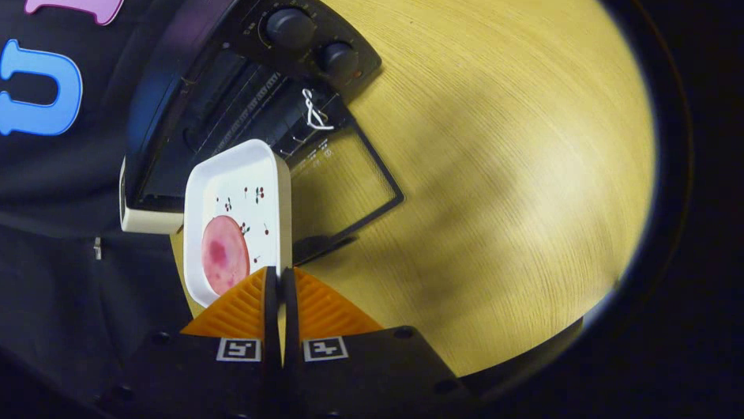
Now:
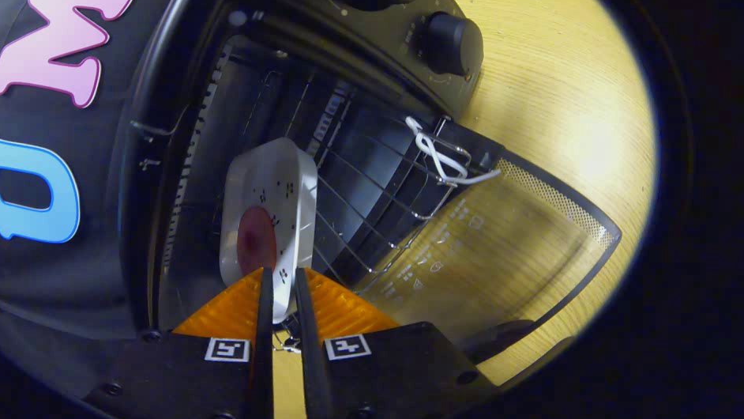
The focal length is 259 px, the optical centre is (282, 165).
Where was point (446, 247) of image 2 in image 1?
[319, 165]
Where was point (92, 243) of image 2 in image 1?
[83, 135]
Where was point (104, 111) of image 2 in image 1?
[120, 28]
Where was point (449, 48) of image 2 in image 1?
[327, 63]
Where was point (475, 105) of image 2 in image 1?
[368, 90]
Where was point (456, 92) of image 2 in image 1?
[345, 81]
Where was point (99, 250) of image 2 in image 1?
[87, 141]
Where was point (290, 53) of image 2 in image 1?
[244, 58]
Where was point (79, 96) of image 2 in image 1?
[101, 16]
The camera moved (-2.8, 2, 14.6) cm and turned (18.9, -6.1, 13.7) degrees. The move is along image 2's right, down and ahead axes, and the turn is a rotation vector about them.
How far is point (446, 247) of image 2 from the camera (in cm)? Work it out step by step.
Same point in image 1: (319, 165)
Lens distortion: too large to triangulate
Depth by eye: about 14.9 cm
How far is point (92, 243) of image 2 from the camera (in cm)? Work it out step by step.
Same point in image 1: (83, 135)
Lens distortion: too large to triangulate
Depth by eye: about 52.1 cm
